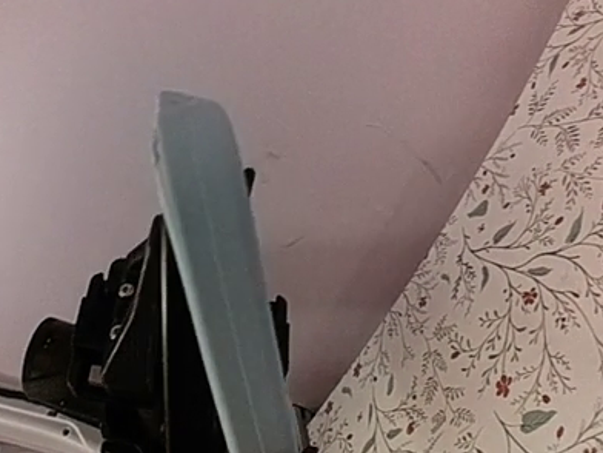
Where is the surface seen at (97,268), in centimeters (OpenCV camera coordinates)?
(-25.4, 5.4, 62.3)

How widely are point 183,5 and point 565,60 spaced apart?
1.376 feet

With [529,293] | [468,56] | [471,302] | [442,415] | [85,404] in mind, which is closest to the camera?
[85,404]

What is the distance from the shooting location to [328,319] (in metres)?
0.688

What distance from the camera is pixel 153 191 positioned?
0.603 m

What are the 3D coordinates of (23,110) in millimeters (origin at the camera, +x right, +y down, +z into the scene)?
(-327, -137, 551)

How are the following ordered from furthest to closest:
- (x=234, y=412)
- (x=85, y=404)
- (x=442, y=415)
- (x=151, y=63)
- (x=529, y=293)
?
(x=151, y=63)
(x=442, y=415)
(x=529, y=293)
(x=85, y=404)
(x=234, y=412)

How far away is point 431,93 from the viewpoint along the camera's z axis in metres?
0.609

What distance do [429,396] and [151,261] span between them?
0.360 m

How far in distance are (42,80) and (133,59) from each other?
11.3 cm

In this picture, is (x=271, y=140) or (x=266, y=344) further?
(x=271, y=140)

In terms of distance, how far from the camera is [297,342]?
69.4 cm

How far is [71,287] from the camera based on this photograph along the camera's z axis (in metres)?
0.628

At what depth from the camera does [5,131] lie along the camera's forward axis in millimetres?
555

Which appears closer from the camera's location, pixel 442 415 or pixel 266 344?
pixel 266 344

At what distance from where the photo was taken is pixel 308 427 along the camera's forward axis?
0.645m

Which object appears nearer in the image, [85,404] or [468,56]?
[85,404]

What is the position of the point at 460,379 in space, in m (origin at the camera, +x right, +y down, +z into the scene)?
(0.140, 0.133, 0.434)

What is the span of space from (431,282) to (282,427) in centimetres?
49.6

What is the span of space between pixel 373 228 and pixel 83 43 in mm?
413

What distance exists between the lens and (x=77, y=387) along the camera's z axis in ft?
0.746

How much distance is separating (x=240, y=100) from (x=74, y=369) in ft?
1.369

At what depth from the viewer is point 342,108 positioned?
602 mm
